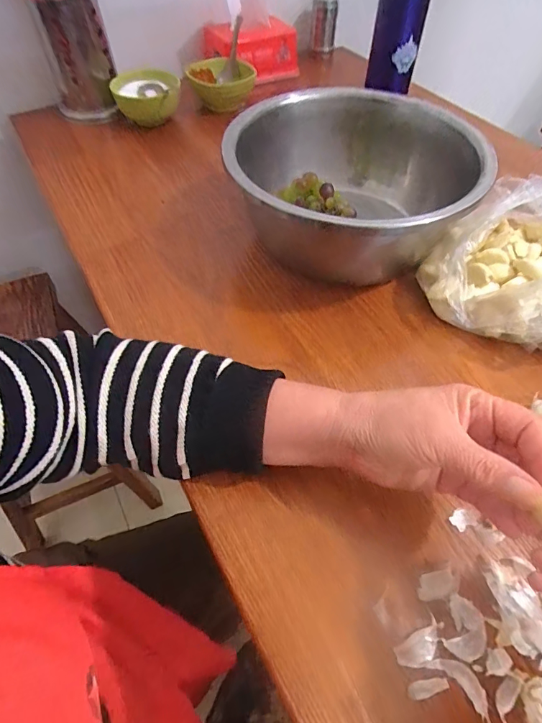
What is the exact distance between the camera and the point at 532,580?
0.230 meters

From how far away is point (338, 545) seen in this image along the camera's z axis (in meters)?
0.311

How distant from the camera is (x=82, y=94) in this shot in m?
0.651

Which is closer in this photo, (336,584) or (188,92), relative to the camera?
(336,584)

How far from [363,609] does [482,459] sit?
0.134 m

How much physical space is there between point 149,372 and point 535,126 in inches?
65.24

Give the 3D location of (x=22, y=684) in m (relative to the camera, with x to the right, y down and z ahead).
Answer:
(-0.121, 0.157, 0.205)

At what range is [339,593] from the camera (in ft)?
0.958

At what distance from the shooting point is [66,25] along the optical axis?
0.599 m

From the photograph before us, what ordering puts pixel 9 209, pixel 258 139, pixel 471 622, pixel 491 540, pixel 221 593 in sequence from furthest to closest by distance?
pixel 9 209 → pixel 221 593 → pixel 258 139 → pixel 491 540 → pixel 471 622

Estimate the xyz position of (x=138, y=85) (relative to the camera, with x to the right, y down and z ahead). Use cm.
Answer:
(-22.1, -46.0, 69.9)

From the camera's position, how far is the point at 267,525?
317 mm

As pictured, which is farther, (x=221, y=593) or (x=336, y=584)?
(x=221, y=593)

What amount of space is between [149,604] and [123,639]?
39mm

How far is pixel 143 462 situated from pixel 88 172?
17.48 inches

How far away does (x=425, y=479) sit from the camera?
0.290 meters

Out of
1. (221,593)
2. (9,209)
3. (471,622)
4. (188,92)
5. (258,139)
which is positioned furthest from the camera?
(9,209)

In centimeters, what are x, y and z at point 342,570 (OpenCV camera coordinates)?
(5.1, 15.0, 30.1)

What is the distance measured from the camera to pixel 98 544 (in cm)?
53.9

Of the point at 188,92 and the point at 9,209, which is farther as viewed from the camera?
the point at 9,209

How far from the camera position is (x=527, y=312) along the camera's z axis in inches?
14.94

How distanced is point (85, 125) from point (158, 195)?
257mm

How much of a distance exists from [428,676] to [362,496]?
11.6 centimetres
